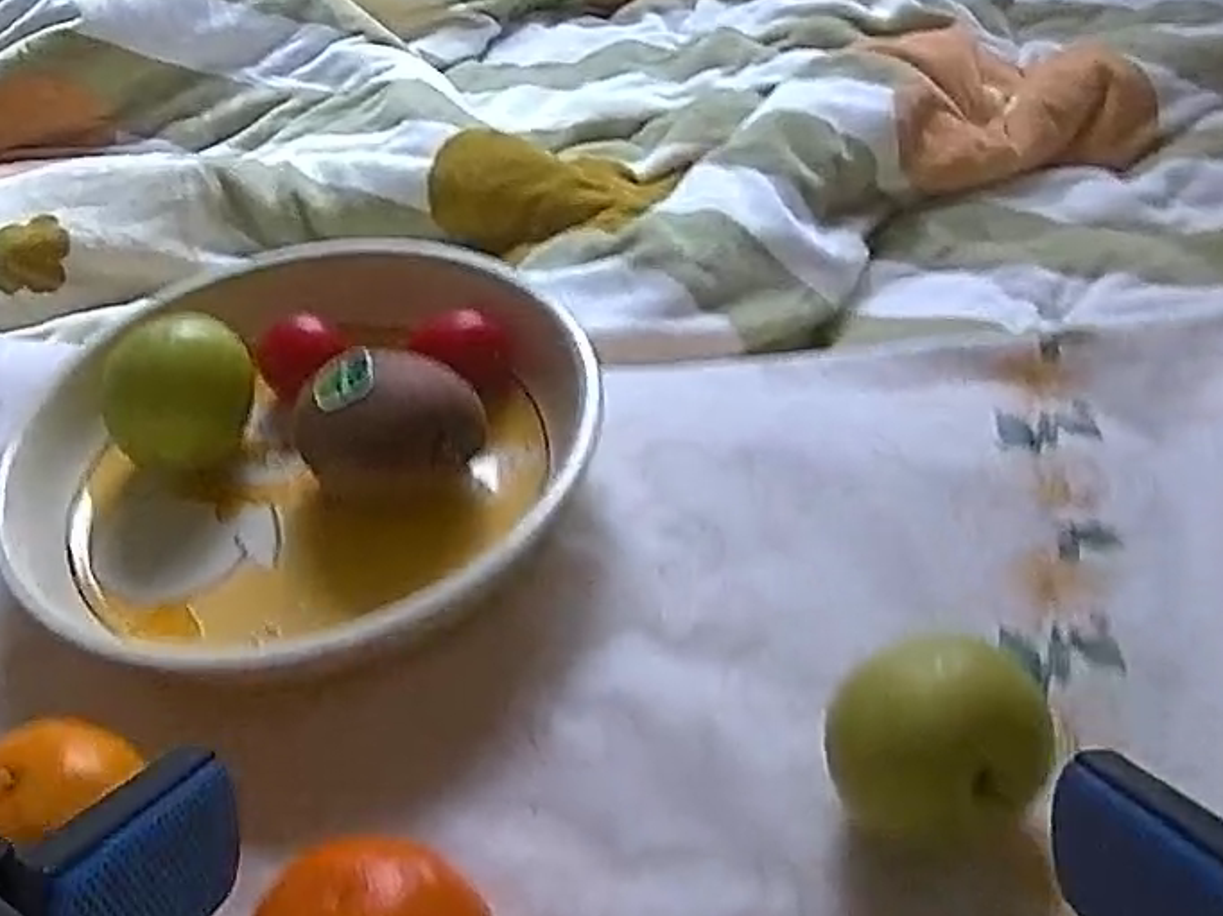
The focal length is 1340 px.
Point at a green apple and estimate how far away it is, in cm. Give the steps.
Position in the image: (940, 734)
Endpoints: (834, 781), (1043, 697)
Size in pixels = sqrt((1043 - 834)^2 + (781 - 697)^2) = 225 px
Physical size: about 5.2 cm
Depth = focal length * physical size / size in pixels = 1340 * 5.2 / 225 = 31.0 cm
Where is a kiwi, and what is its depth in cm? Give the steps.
Position in the image: (382, 425)
Endpoints: (286, 424), (486, 424)
Size in pixels = 486 - 286 = 200 px
Physical size: about 6.1 cm
Depth = focal length * physical size / size in pixels = 1340 * 6.1 / 200 = 40.9 cm
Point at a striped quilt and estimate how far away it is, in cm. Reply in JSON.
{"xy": [780, 174], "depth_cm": 81.1}
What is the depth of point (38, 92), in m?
0.983
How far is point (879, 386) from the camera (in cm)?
45.5
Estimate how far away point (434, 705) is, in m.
0.358
